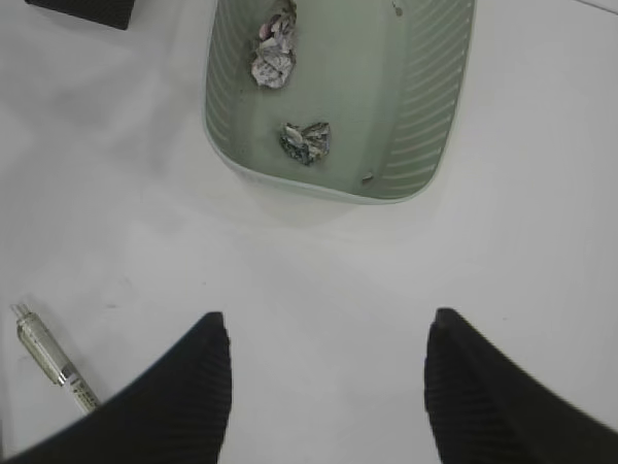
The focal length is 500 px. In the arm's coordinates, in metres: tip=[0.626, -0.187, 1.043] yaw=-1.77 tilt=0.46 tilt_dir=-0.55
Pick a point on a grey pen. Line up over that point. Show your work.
Grey pen: at (35, 336)
Going straight down, the gripper lands at: (262, 255)
Error right in the picture ~ -0.149 m
Error up in the picture ~ -0.049 m
Picture right, in the arm's axes = (cos(yaw), sin(yaw)) = (cos(-1.77), sin(-1.77)) = (-0.198, -0.980)
Picture up, in the arm's axes = (-sin(yaw), cos(yaw)) = (0.980, -0.198)
Move = error right * picture right + error up * picture up = -0.149 * (-0.198, -0.980) + (-0.049) * (0.980, -0.198) = (-0.019, 0.156) m
Target = tip + move = (0.626, -0.187) + (-0.019, 0.156) = (0.607, -0.031) m
Distance to move = sqrt((-0.019)**2 + 0.156**2) = 0.157 m
Lined up before the move (within 0.02 m)? 0.157 >= 0.02, so no
